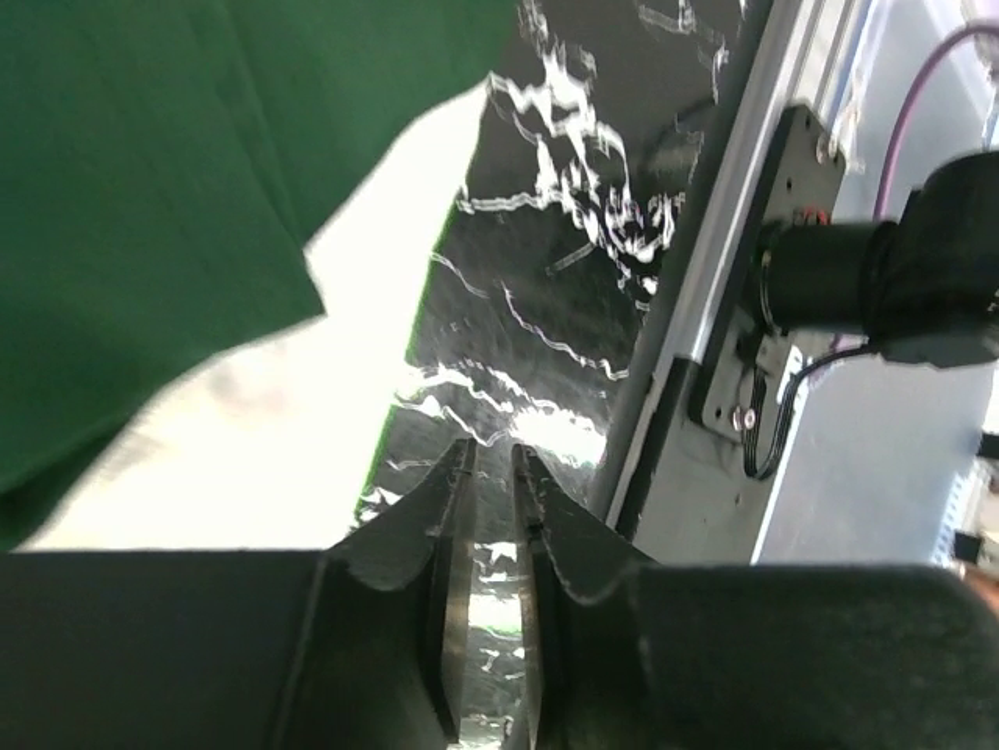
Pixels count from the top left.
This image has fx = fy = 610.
left or right from the fingertips to the dark green t-shirt at pixel 184,136 - left
approach-axis distance from the fingertips to the dark green t-shirt at pixel 184,136 - 7.7 cm
